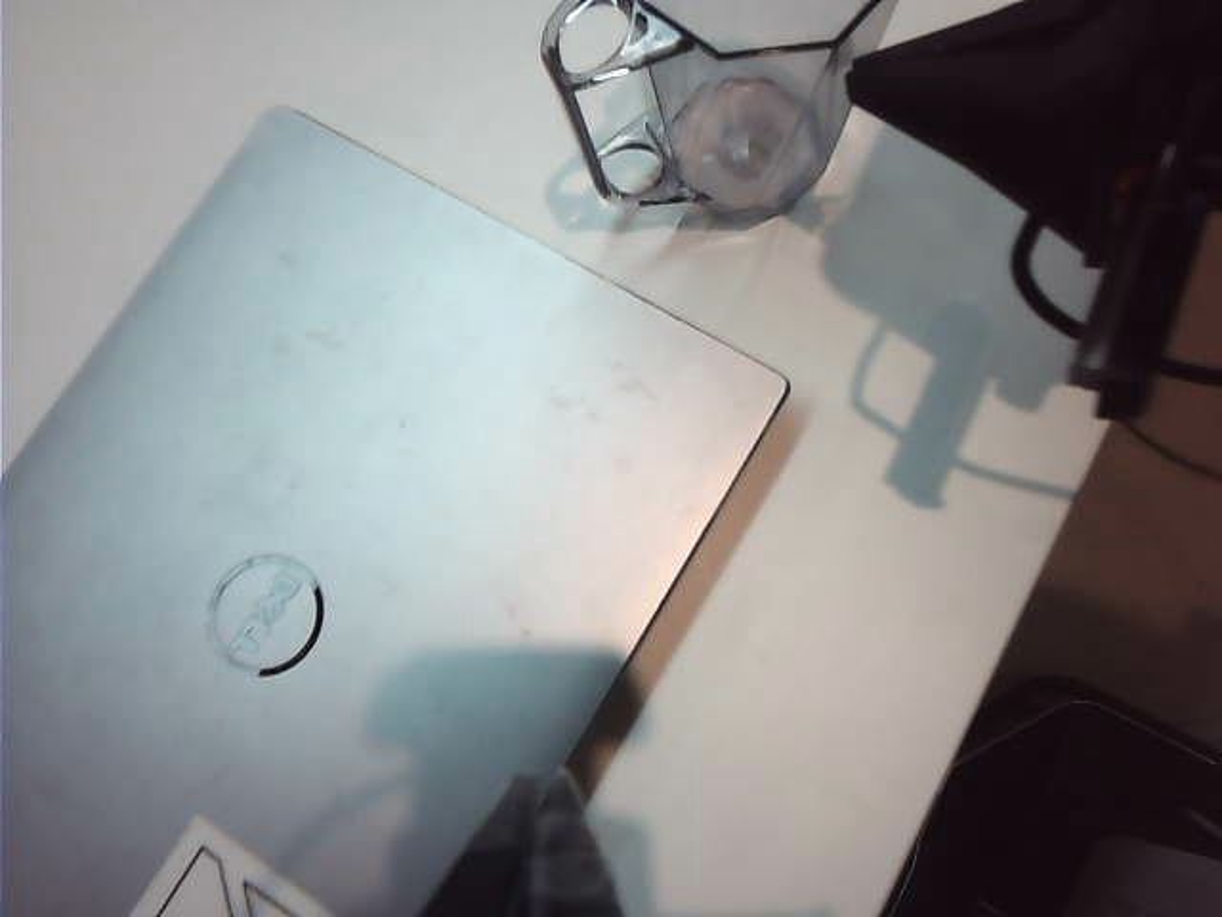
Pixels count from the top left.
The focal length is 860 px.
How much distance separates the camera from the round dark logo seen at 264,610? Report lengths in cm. about 29.5 cm
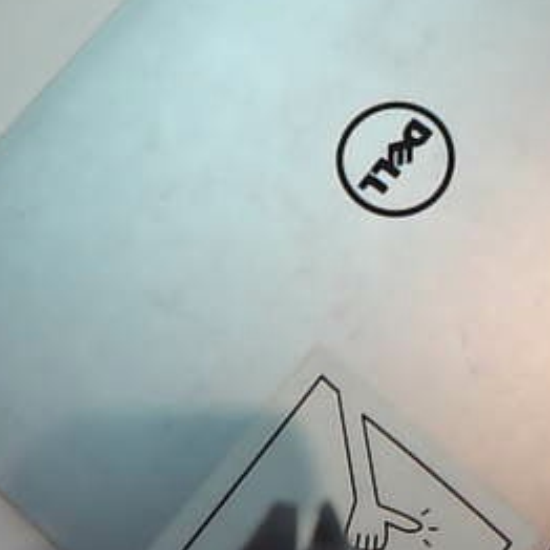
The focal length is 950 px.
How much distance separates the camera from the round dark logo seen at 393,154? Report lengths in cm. about 32.1 cm
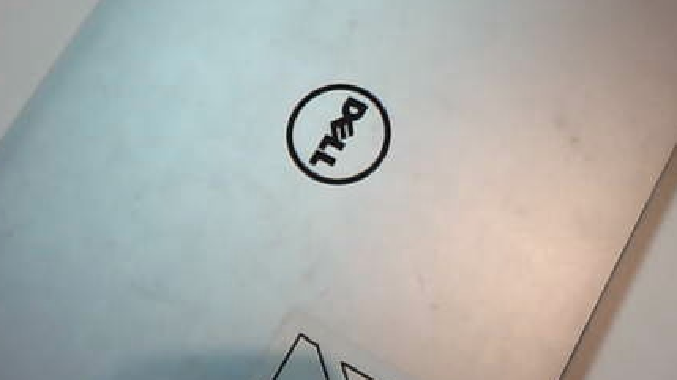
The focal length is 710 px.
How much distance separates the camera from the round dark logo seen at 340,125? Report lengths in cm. about 27.4 cm
